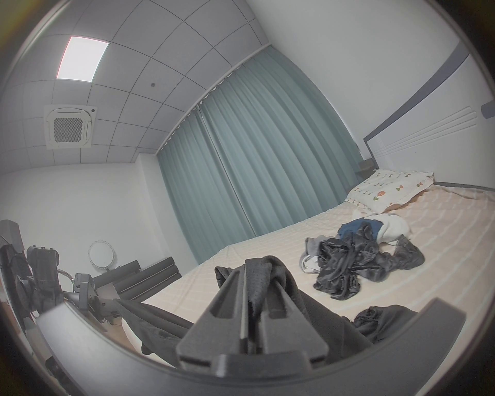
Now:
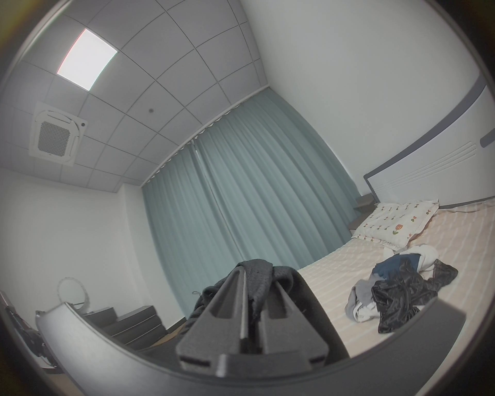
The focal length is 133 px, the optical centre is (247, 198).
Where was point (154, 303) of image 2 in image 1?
[172, 254]
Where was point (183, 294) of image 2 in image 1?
[197, 246]
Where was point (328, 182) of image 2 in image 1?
[329, 143]
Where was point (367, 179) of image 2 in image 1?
[367, 142]
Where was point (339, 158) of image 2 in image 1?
[343, 118]
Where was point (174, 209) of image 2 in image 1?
[186, 172]
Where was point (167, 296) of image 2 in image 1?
[184, 248]
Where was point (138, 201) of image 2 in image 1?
[154, 168]
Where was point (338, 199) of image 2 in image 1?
[339, 161]
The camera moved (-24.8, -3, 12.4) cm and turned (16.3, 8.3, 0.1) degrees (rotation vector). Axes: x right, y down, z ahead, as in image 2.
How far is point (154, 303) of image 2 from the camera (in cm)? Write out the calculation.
In image 1: (172, 254)
Lens distortion: too large to triangulate
Estimated depth ≈ 149.3 cm
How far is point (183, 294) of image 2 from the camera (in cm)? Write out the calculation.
In image 1: (197, 246)
Lens distortion: too large to triangulate
Estimated depth ≈ 186.6 cm
